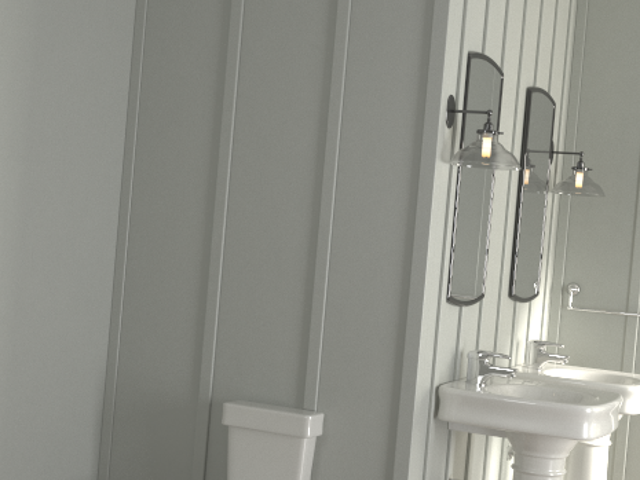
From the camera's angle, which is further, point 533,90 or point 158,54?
point 533,90

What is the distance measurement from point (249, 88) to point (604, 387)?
176cm

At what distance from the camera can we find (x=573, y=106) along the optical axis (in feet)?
18.0

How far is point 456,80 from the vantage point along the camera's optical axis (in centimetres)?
403

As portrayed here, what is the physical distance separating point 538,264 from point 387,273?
4.64 feet

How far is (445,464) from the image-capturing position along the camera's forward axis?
4260 mm

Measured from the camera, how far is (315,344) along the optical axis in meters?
4.04

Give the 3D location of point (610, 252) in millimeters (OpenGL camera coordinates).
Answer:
(1293, -56, -5406)

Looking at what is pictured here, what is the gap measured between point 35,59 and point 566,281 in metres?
2.69

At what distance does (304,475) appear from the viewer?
13.0 feet

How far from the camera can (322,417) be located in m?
4.00

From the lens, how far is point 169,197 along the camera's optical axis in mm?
4297

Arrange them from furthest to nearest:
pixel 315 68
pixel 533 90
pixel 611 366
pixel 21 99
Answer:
pixel 611 366
pixel 533 90
pixel 315 68
pixel 21 99

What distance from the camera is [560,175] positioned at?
18.0 ft

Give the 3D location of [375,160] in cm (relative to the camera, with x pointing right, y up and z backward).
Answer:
(18, 26, -398)

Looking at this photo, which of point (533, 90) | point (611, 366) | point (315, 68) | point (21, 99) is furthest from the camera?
point (611, 366)

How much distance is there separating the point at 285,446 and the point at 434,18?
4.80ft

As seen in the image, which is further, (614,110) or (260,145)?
(614,110)

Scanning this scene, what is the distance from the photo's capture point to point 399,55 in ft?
13.0

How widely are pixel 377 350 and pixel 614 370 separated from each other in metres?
1.83

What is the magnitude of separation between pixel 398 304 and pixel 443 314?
0.22m

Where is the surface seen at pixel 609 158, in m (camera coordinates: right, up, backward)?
(1.29, 0.36, -5.42)

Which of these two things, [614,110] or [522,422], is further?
[614,110]
